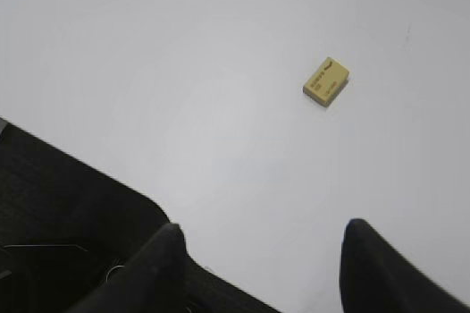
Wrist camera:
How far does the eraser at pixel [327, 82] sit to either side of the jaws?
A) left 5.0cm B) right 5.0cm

B

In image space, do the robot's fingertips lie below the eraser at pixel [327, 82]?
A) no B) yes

B

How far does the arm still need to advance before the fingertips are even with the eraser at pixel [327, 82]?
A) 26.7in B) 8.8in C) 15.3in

B

